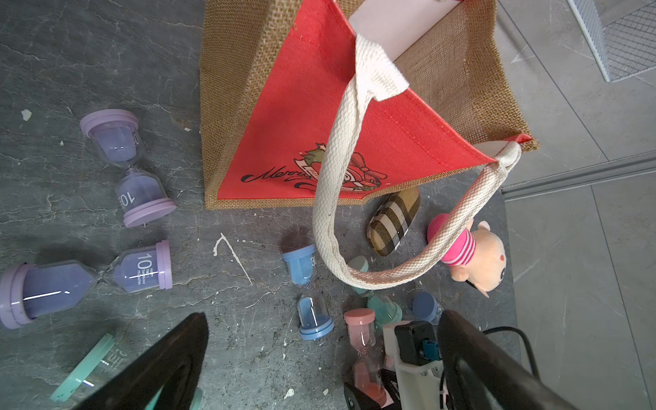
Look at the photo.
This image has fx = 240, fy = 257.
Prompt: Give me the range from the camera to the spot at pixel <122, 307>.
Response: It's 22.5 centimeters away.

Prompt: What is the distance between the camera and the spot at pixel <278, 22>?
Response: Approximately 10.8 centimeters.

Prompt: Give the depth of the spot at pixel <461, 8> relative to the camera.
Response: Roughly 24.0 centimeters from the viewpoint.

Prompt: The spot at pixel <431, 387> or the spot at pixel <487, 315>, which one's closer?
Response: The spot at pixel <431, 387>, it seems.

Prompt: Looking at this photo, what's the depth of the spot at pixel <159, 8>?
Response: About 29.1 centimeters.

Prompt: From this vantage point, how far off is the spot at pixel <156, 199>?
Response: Close to 23.0 centimeters.

